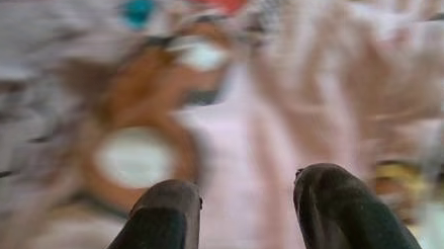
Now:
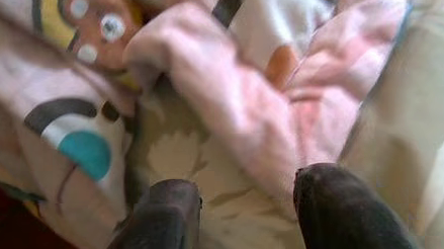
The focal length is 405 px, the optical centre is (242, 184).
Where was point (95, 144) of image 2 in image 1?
out of view
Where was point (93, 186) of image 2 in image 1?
out of view
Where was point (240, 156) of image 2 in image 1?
out of view
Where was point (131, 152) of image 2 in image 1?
out of view
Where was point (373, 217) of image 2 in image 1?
on the gripper
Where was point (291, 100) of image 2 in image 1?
out of view
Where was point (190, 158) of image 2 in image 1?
out of view
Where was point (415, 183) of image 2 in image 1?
out of view
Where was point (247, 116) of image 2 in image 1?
out of view
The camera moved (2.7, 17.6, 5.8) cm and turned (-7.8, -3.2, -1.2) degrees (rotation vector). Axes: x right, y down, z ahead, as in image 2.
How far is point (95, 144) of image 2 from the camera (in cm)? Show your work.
Same point in image 1: out of view, so can't triangulate
Estimated depth ≈ 22.2 cm
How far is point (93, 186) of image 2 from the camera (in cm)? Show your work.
Same point in image 1: out of view, so can't triangulate
Estimated depth ≈ 24.3 cm
